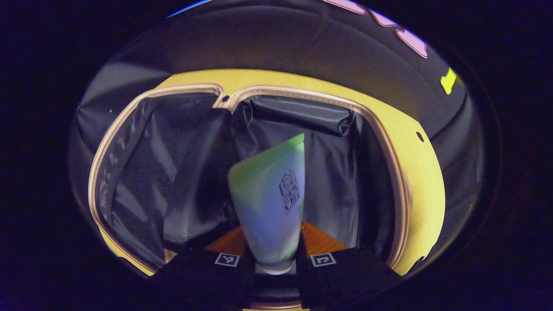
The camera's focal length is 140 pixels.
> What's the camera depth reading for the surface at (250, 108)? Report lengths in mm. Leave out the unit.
200
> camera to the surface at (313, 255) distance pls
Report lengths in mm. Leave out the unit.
62
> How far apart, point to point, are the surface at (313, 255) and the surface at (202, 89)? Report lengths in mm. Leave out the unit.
265
